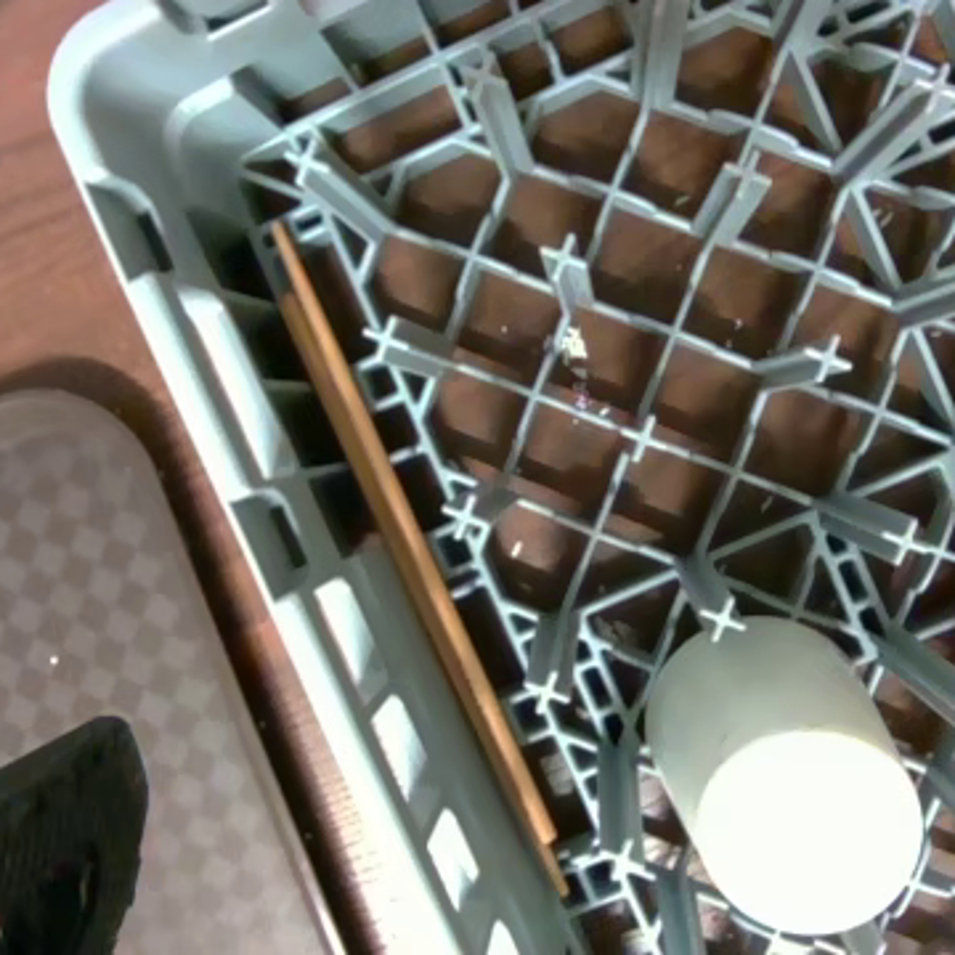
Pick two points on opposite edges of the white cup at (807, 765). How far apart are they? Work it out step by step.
Real span: about 6.0 cm
Edge pixels: (686, 826), (885, 727)
Apparent span = sqrt((885 - 686)^2 + (826 - 727)^2) = 222 px
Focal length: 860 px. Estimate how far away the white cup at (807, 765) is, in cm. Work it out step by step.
Depth = focal length * real span / apparent span = 860 * 6.0 / 222 = 23.2 cm
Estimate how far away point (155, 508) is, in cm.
33.4
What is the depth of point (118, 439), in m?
0.333
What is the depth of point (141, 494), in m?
0.334
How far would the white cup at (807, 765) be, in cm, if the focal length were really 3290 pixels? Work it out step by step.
Depth = focal length * real span / apparent span = 3290 * 6.0 / 222 = 88.9 cm
